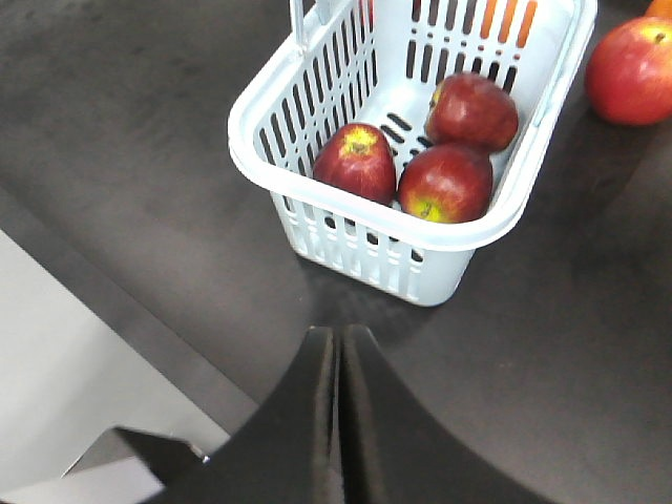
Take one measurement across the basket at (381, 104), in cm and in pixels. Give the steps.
Real size ≈ 19.9 cm
Edge pixels: (267, 61), (540, 165)
Size in pixels = √((540 − 267)² + (165 − 61)²) = 292 px
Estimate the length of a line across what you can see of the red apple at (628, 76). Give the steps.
Real size ≈ 9.1 cm
Edge pixels: (628, 21), (628, 124)
Size in pixels = 124 − 21 = 103 px
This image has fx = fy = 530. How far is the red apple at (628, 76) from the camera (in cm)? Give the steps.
Depth = focal length × real size ÷ size in pixels = 530 × 9.1 ÷ 103 = 46.8 cm
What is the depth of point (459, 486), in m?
0.062
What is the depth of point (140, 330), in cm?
36.3
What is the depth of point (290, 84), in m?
0.389
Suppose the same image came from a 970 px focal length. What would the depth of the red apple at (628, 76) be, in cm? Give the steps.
Depth = focal length × real size ÷ size in pixels = 970 × 9.1 ÷ 103 = 85.7 cm
